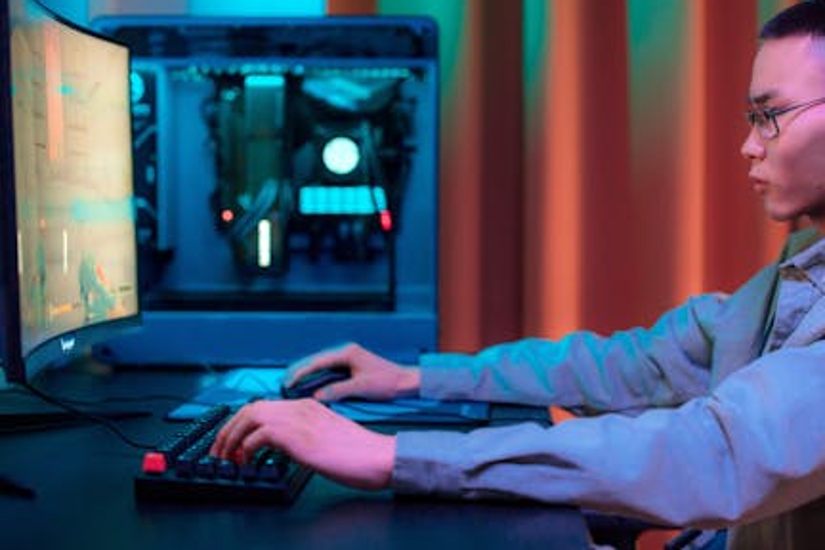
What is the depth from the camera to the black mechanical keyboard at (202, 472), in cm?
74.3
